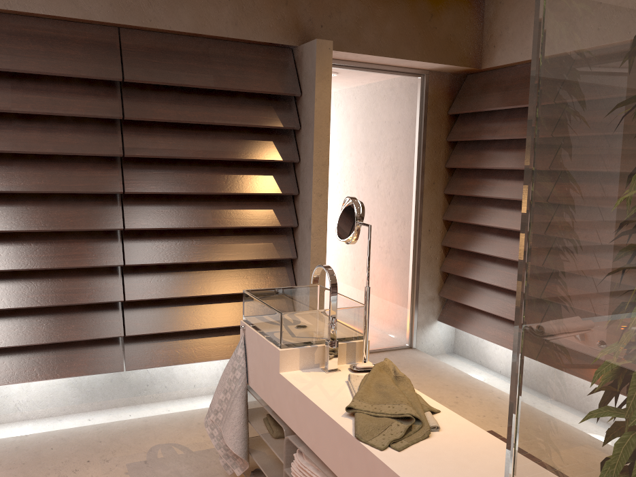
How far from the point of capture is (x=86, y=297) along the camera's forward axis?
3110mm

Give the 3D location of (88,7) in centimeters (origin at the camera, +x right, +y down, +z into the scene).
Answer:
(-114, -115, 301)

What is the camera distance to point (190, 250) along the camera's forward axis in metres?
3.33

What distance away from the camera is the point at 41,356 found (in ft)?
10.1

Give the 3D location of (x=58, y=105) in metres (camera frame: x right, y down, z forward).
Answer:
(-1.26, -0.65, 2.95)

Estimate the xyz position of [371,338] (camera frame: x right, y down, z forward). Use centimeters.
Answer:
(38, 71, 429)

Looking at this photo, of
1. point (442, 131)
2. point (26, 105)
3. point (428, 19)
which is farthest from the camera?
point (442, 131)

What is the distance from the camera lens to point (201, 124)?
3342 mm

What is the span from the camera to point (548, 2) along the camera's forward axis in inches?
37.3

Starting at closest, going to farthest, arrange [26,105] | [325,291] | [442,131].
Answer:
[325,291]
[26,105]
[442,131]

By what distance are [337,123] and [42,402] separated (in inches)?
94.5

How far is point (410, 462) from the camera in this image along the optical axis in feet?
4.76

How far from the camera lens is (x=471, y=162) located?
13.5 ft

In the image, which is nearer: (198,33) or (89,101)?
(89,101)

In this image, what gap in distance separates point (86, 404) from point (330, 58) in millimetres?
2327

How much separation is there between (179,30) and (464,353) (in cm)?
297

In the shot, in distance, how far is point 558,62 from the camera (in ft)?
3.06

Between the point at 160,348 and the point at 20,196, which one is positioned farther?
the point at 160,348

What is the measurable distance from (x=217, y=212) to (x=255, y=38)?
3.29ft

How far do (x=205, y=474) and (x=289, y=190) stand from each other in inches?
63.8

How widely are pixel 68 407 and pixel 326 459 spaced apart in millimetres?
2099

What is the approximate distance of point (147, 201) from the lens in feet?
10.6

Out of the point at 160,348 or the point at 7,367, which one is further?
the point at 160,348
